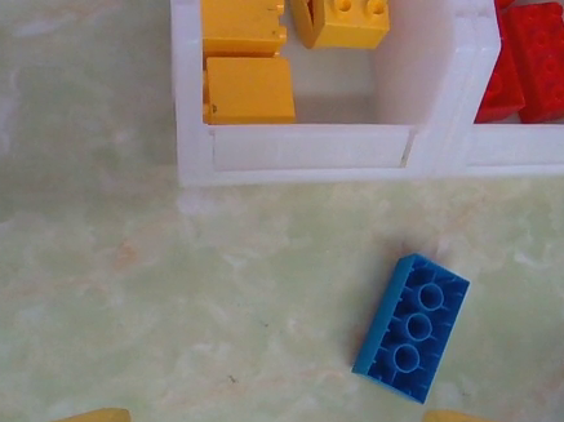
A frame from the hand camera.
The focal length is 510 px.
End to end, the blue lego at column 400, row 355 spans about 0.064m.
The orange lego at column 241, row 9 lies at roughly 0.236m from the camera.
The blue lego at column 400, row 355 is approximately 0.035m in width.
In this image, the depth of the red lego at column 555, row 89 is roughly 0.275m.
